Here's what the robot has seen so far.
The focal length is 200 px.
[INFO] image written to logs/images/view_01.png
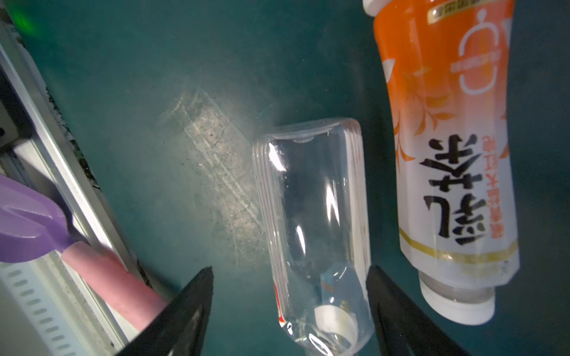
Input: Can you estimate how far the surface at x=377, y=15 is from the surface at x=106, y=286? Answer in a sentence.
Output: The distance separating the surface at x=106, y=286 and the surface at x=377, y=15 is roughly 10.8 inches.
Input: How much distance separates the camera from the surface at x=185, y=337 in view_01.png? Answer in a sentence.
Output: In camera coordinates, the surface at x=185, y=337 in view_01.png has a depth of 3.0 inches.
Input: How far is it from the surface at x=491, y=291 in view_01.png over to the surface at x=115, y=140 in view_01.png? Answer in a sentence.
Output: distance from the surface at x=491, y=291 in view_01.png to the surface at x=115, y=140 in view_01.png is roughly 11.0 inches
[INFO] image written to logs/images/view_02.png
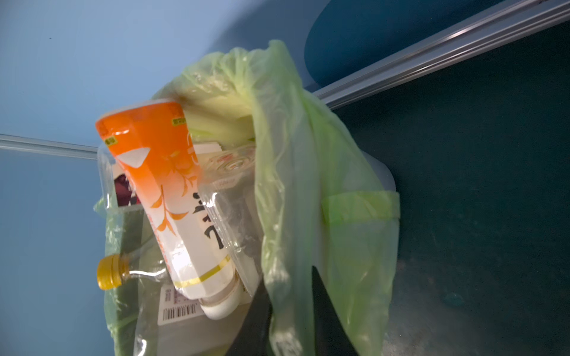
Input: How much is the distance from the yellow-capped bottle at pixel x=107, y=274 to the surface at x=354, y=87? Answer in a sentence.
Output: The direct distance between the yellow-capped bottle at pixel x=107, y=274 and the surface at x=354, y=87 works out to 14.3 inches.
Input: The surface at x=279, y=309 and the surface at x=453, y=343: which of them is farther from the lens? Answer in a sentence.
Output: Comparing the surface at x=453, y=343 and the surface at x=279, y=309, the more distant object is the surface at x=453, y=343.
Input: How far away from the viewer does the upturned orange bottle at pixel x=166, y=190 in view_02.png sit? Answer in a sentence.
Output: The camera is separated from the upturned orange bottle at pixel x=166, y=190 in view_02.png by 5.1 inches.
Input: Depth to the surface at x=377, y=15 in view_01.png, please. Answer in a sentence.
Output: Seen from the camera, the surface at x=377, y=15 in view_01.png lies at a depth of 4.3 inches.
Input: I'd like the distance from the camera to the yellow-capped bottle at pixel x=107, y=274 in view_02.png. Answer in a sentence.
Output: The camera sees the yellow-capped bottle at pixel x=107, y=274 in view_02.png at a depth of 7.2 inches.
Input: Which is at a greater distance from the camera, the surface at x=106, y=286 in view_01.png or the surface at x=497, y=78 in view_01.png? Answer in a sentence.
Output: Out of the surface at x=106, y=286 in view_01.png and the surface at x=497, y=78 in view_01.png, the one further from the camera is the surface at x=106, y=286 in view_01.png.
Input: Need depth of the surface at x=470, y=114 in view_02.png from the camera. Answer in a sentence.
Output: The distance between the lens and the surface at x=470, y=114 in view_02.png is 10.8 inches.
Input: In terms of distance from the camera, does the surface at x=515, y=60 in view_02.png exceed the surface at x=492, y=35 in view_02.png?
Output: yes
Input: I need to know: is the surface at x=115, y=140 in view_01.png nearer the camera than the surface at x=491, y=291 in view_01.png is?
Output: no
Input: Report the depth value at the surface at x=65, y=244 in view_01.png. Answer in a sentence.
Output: The surface at x=65, y=244 in view_01.png appears at a camera distance of 7.0 inches.
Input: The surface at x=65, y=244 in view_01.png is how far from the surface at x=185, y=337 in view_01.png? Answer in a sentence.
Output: The direct distance between the surface at x=185, y=337 in view_01.png and the surface at x=65, y=244 in view_01.png works out to 7.5 inches.
